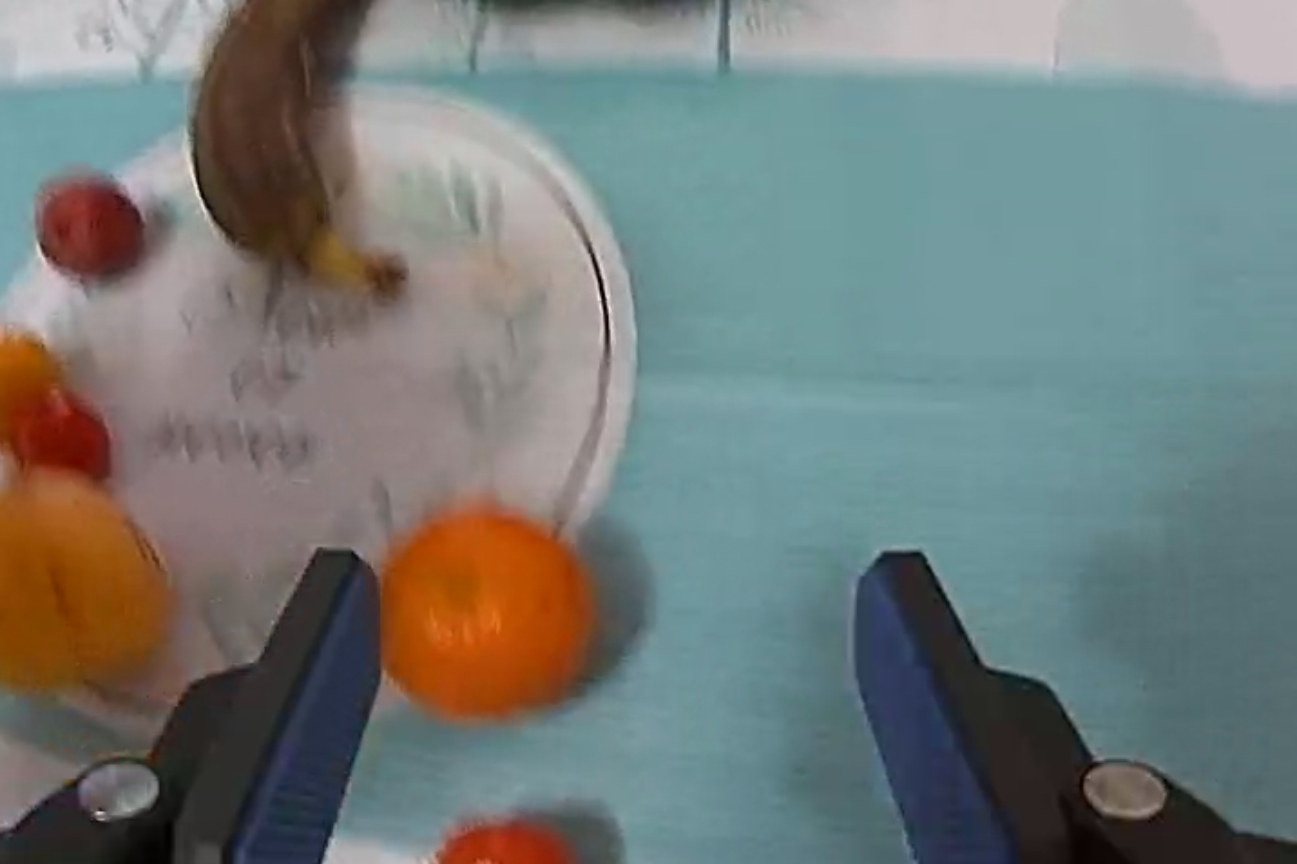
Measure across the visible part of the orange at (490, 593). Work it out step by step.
Actual span ≈ 4.4 cm
Endpoints: (487, 504), (495, 719)
Span in pixels = sqrt((495 - 487)^2 + (719 - 504)^2) = 215 px
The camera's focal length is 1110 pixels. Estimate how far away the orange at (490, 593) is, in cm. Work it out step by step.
Distance from the camera = focal length * actual span / span in pixels = 1110 * 4.4 / 215 = 22.7 cm
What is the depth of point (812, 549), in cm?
24.1
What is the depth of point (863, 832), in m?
0.203
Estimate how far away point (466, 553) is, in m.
0.215
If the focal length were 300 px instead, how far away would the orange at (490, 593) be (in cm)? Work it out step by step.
Distance from the camera = focal length * actual span / span in pixels = 300 * 4.4 / 215 = 6.1 cm
